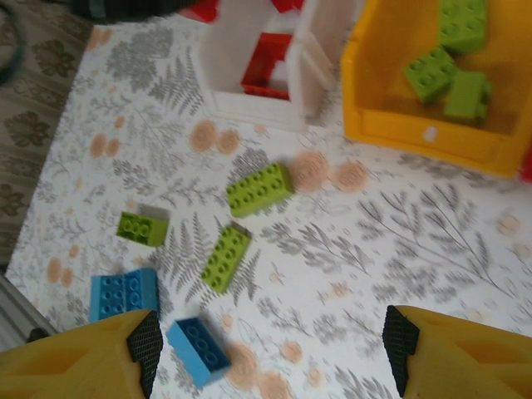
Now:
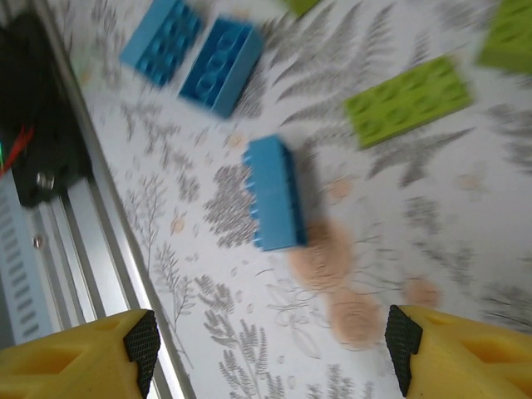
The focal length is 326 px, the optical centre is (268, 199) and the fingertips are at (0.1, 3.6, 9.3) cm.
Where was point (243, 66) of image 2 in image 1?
[149, 289]
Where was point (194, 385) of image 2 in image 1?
out of view
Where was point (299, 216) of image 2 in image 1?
[217, 350]
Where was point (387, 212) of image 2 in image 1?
[254, 317]
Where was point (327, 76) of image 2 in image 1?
[190, 264]
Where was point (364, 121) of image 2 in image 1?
[212, 281]
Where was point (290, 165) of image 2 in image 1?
[198, 326]
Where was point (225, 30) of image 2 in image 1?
[130, 278]
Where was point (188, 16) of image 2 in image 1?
[111, 281]
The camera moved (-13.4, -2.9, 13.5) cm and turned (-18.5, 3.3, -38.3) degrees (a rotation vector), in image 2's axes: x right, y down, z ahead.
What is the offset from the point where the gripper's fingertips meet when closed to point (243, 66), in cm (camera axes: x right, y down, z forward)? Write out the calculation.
Match in image 1: (149, 289)
Lens distortion: small
With the camera's turn undone = (149, 289) rotated by (18.5, -3.3, 38.3) degrees = (131, 89)
Parallax in x = 131 - 243 = -112 px
Pixels from centre = 131 - 268 = -137 px
Depth = (focal length * move right - pixels from centre * move ahead) / parallax = (326 * (-13.4) - (-137) * 13.5) / (-112) = (-4368.4 - (-1849.5)) / (-112) = -2518.9 / (-112) = 22.5 cm
Right of the camera = (x - centre x) * depth / focal length = (243 - 268) * 22.5 / 326 = -1.7 cm
Down from the camera = (y - centre y) * depth / focal length = (66 - 199) * 22.5 / 326 = -9.2 cm
From the fingertips = (right, down, depth) - fingertips = (-1.7, -9.2, 22.5) - (0.1, 3.6, 9.3) = (-1.8, -12.8, 13.2) cm
Between the fingers? no
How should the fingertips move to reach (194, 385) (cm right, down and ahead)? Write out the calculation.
Match in image 1: out of view, so can't triangulate
Depth by eye: about 20.5 cm
Right of the camera: about -4.7 cm
Down from the camera: about 11.9 cm
From the fingertips = (right, down, depth) - fingertips = (-4.7, 11.9, 20.5) - (0.1, 3.6, 9.3) = (-4.8, 8.3, 11.2) cm
Between the fingers? no
